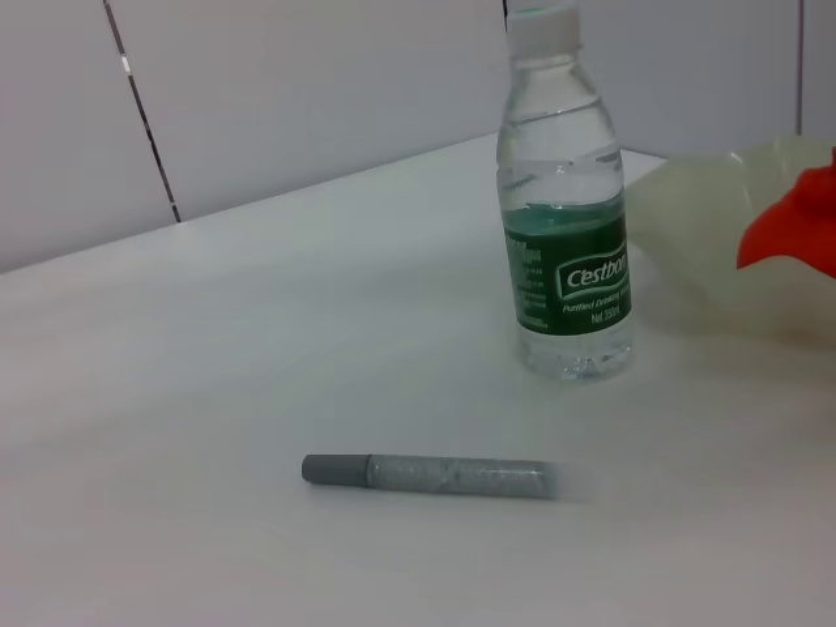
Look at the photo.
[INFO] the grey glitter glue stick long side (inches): 4.7
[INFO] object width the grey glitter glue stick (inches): 0.6
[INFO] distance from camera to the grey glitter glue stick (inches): 14.1
